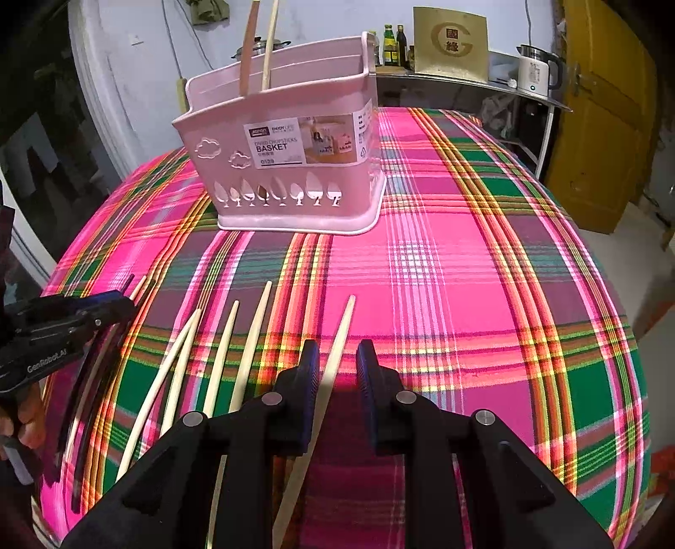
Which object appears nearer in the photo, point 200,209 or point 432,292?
point 432,292

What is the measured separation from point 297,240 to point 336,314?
0.237ft

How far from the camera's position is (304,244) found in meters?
0.184

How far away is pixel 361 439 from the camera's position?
0.101m

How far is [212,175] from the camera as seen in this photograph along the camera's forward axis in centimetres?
17.5

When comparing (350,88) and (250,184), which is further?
(250,184)

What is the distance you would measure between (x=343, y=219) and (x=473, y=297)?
0.338ft

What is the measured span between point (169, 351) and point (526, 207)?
0.304m

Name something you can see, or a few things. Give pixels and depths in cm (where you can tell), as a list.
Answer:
- yellow door (608, 127)
- basket (287, 161): 15.3 cm

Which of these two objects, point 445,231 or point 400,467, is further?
point 445,231

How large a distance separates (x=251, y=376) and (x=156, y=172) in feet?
1.644

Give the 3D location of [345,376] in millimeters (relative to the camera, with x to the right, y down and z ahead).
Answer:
(5, 45, 121)

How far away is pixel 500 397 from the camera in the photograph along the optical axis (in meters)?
0.100

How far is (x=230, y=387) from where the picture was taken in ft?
0.405

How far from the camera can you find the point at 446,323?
13.0 cm

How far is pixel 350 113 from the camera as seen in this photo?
0.120 m

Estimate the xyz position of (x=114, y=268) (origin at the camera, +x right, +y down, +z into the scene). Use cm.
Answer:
(-25.2, -1.7, 21.5)

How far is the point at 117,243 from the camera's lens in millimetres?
248
